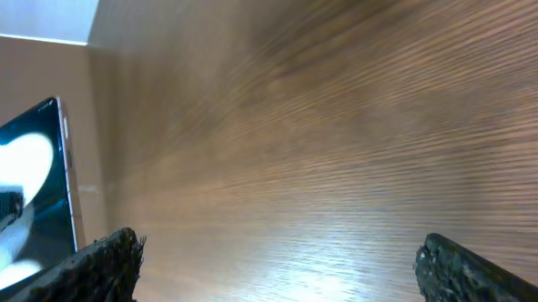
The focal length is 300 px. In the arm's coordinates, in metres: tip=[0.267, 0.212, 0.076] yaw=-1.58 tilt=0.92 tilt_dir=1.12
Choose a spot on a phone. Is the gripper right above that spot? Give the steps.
Phone: at (35, 237)
Going straight down, the gripper lands at: (412, 196)
Offset right in the image ≈ -0.137 m
Offset up in the image ≈ -0.027 m
Image right, in the arm's axes = (cos(yaw), sin(yaw)) = (cos(-1.58), sin(-1.58)) = (-0.009, -1.000)
Image up, in the arm's axes = (-sin(yaw), cos(yaw)) = (1.000, -0.009)
Move = offset right × image right + offset up × image up = -0.137 × (-0.009, -1.000) + (-0.027) × (1.000, -0.009) = (-0.026, 0.137) m
New position = tip + move = (0.267, 0.212) + (-0.026, 0.137) = (0.241, 0.349) m
Length of the move = √((-0.026)² + 0.137²) = 0.139 m
Lined up (within 0.02 m)? 0.139 ≥ 0.02, so no
